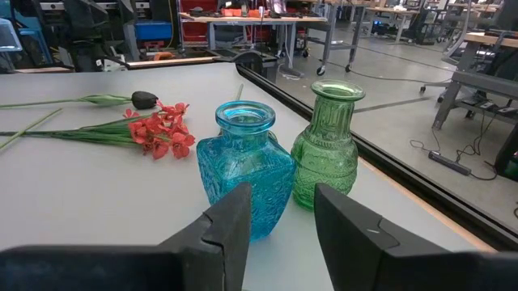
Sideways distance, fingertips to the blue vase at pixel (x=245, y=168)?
Probably 2.2 cm left.
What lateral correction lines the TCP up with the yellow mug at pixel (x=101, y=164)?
I can't tell, because I don't see any yellow mug.
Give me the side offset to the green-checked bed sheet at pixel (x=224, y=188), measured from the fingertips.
I don't see the green-checked bed sheet anywhere in the frame.
